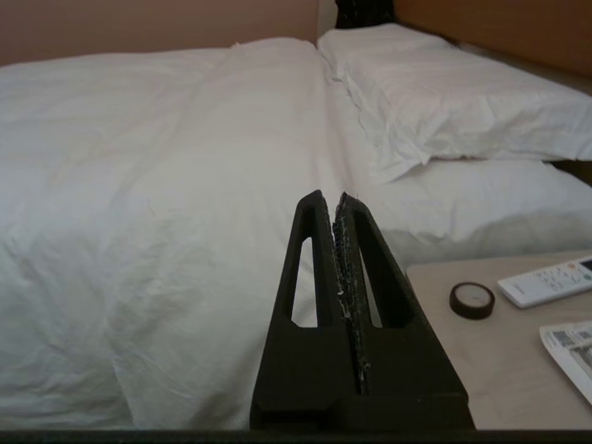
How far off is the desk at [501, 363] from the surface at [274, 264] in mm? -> 302 mm
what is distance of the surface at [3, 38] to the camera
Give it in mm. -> 2567 mm
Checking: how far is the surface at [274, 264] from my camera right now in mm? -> 552 mm
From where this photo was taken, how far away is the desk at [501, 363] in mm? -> 447 mm
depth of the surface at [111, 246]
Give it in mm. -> 593 mm
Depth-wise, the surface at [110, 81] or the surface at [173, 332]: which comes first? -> The surface at [173, 332]
